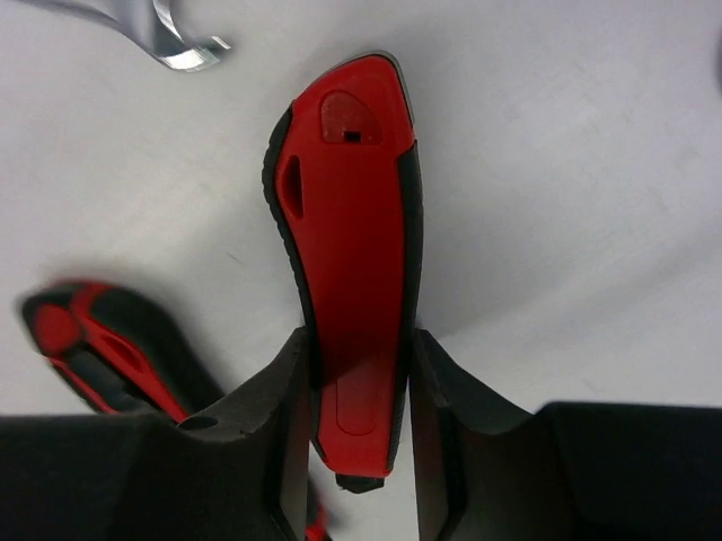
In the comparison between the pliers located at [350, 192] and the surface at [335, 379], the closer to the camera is the pliers located at [350, 192].
